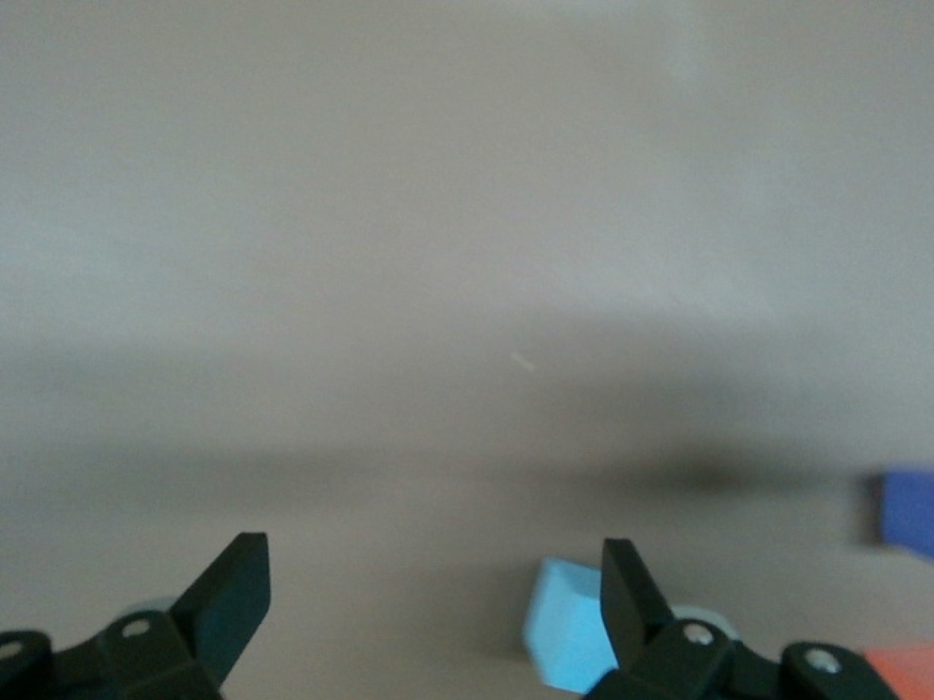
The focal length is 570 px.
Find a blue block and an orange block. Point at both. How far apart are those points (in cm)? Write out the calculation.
Blue block: at (907, 518), depth: about 39.6 cm
Orange block: at (896, 659), depth: about 42.5 cm
Difference across the image: about 11.6 cm
Depth difference = 42.5 - 39.6 = 2.9 cm
Distance = sqrt(difference across the image^2 + depth difference^2) = sqrt(11.6^2 + 2.9^2) = 12.0 cm
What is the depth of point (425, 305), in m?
0.373
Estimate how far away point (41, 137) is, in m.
0.342
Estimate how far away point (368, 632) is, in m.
0.375
